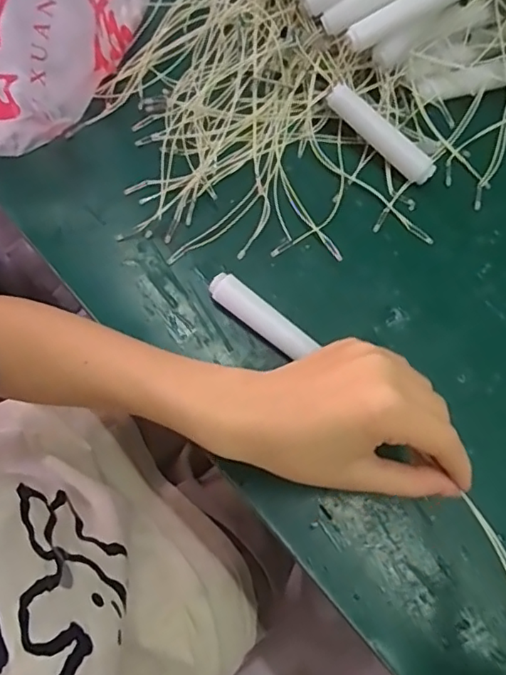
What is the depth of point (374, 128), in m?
0.390
